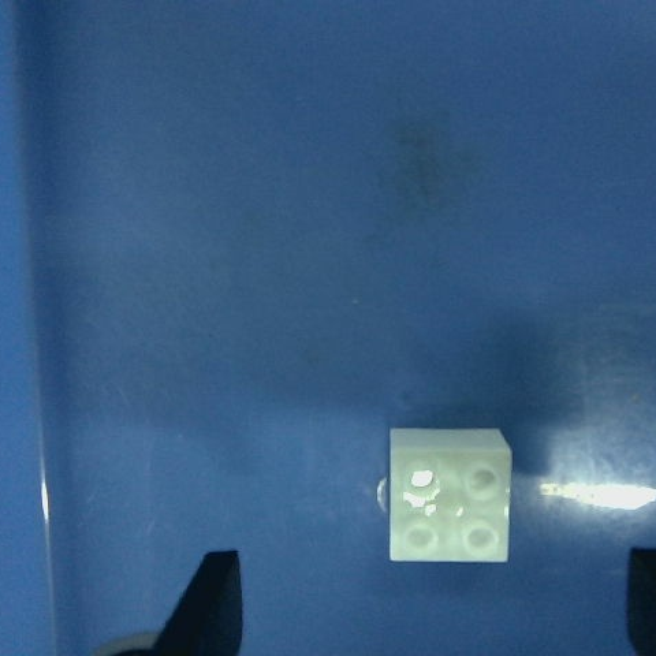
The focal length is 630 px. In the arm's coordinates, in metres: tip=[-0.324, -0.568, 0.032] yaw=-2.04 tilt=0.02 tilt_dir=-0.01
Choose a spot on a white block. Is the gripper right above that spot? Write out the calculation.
White block: pixel (448, 474)
Spot straight below the gripper: (432, 528)
Offset right in the picture: about 0.004 m
Offset up in the picture: about 0.016 m
Picture right, in the arm's axes = (cos(yaw), sin(yaw)) = (cos(-2.04), sin(-2.04)) = (-0.452, -0.892)
Picture up, in the arm's axes = (-sin(yaw), cos(yaw)) = (0.892, -0.452)
Move = offset right * picture right + offset up * picture up = 0.004 * (-0.452, -0.892) + 0.016 * (0.892, -0.452) = (0.012, -0.011) m
New position = tip + move = (-0.324, -0.568) + (0.012, -0.011) = (-0.312, -0.579) m
Length of the move = sqrt(0.012^2 + (-0.011)^2) = 0.016 m
Lined up (within 0.02 m)? 0.016 < 0.02, so yes
